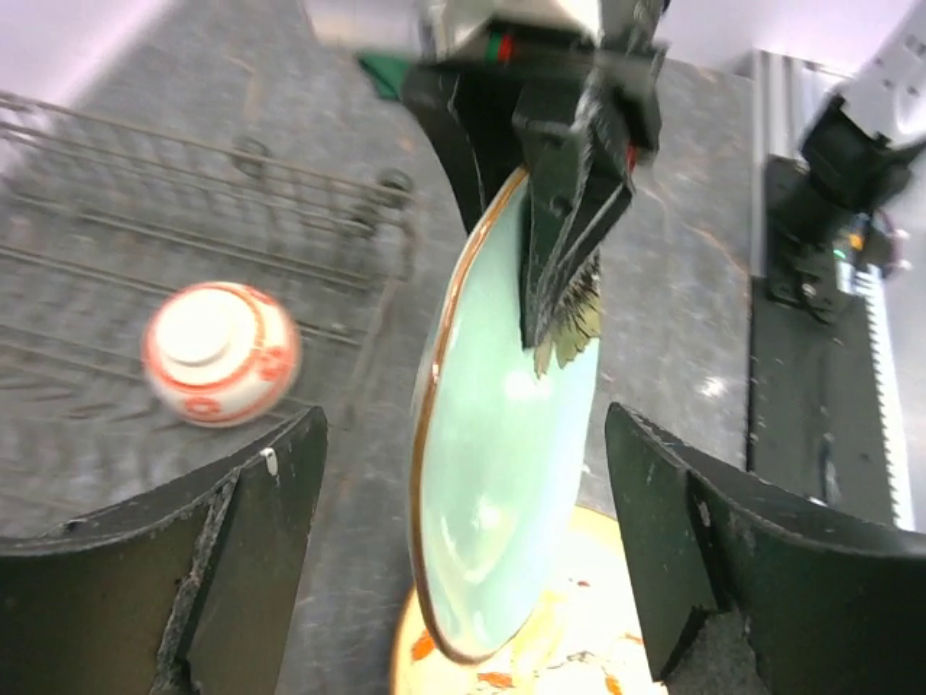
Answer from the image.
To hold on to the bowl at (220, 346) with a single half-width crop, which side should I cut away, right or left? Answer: right
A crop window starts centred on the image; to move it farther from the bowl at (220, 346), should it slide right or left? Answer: right
